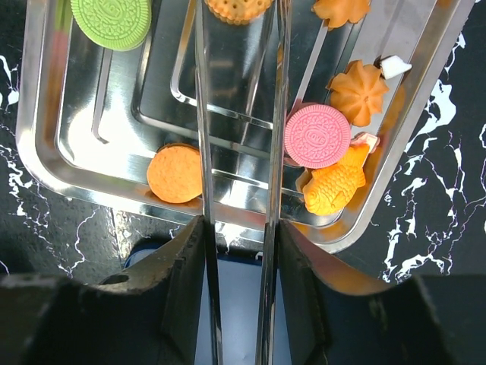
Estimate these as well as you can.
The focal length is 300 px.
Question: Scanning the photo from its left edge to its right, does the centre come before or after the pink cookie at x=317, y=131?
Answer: before

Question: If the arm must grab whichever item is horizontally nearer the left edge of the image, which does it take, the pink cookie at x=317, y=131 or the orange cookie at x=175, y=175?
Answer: the orange cookie

